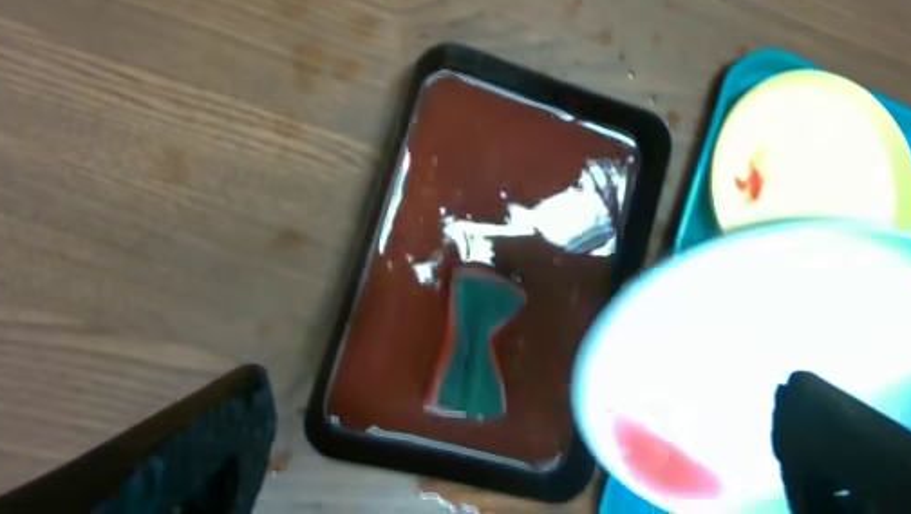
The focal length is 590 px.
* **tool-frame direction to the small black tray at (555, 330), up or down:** Down.
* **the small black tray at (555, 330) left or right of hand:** Right.
